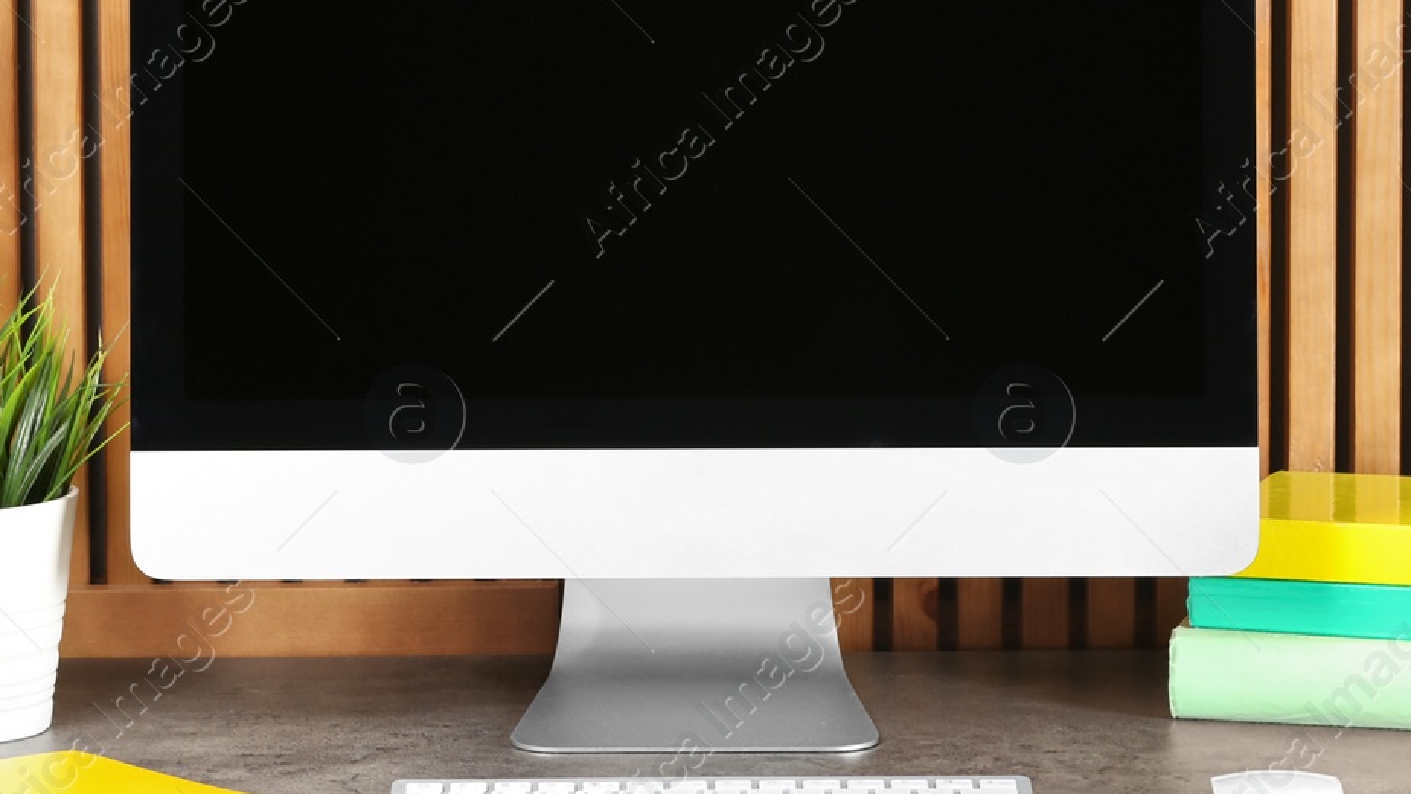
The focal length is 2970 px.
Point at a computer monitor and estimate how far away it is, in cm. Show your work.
Location: (694, 200)
Endpoints: (137, 211), (1259, 180)
Size in pixels = √((1259 - 137)² + (211 - 180)²) = 1122 px
True size ≈ 52.5 cm
Depth = focal length × true size / size in pixels = 2970 × 52.5 / 1122 = 139.0 cm
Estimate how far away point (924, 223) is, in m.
1.389
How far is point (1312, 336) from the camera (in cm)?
158.3
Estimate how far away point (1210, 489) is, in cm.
137.8
